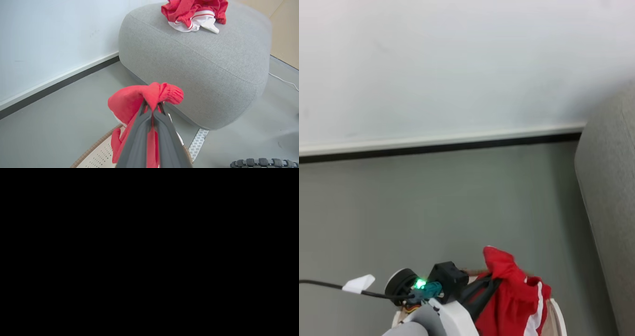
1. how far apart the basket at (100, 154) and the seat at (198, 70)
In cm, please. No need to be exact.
36 cm.
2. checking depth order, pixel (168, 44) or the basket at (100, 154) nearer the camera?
The basket at (100, 154).
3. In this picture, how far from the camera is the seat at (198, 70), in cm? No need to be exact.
33 cm.
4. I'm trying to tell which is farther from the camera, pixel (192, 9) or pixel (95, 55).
Pixel (95, 55).
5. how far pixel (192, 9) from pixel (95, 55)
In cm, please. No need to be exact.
52 cm.
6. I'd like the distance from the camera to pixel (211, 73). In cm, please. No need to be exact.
32 cm.
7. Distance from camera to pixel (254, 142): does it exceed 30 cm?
Yes.
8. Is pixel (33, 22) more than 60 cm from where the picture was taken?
No.
